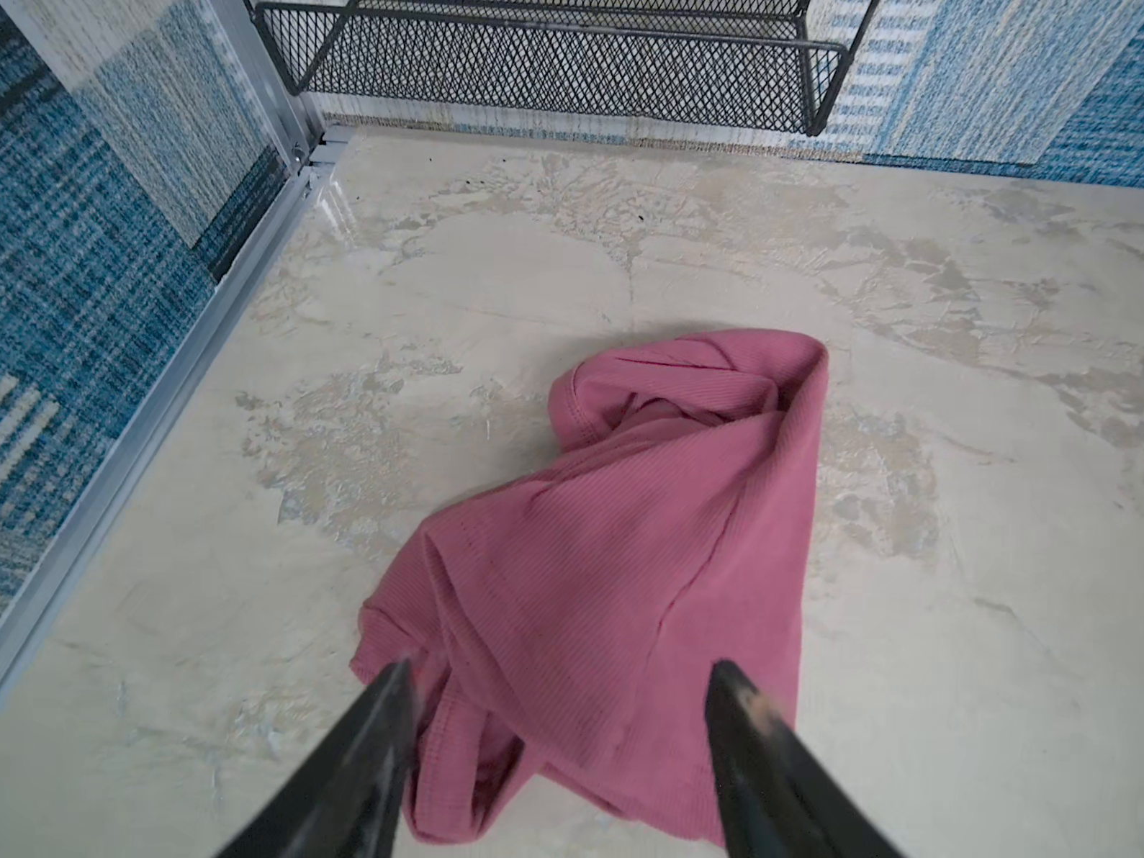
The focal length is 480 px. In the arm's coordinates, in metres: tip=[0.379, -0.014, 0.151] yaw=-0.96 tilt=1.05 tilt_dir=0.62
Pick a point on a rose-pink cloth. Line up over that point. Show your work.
Rose-pink cloth: pixel (564, 598)
Spot straight below the gripper: (560, 716)
Gap right in the image: about 0.001 m
Gap up in the image: about 0.033 m
Image right, in the arm's axes = (cos(yaw), sin(yaw)) = (cos(-0.96), sin(-0.96)) = (0.574, -0.819)
Image up, in the arm's axes = (-sin(yaw), cos(yaw)) = (0.819, 0.574)
Move = gap right * image right + gap up * image up = 0.001 * (0.574, -0.819) + 0.033 * (0.819, 0.574) = (0.028, 0.018) m
New position = tip + move = (0.379, -0.014) + (0.028, 0.018) = (0.407, 0.004) m
Distance to move = sqrt(0.028^2 + 0.018^2) = 0.033 m
Lined up already (within 0.02 m)? 0.033 >= 0.02, so no
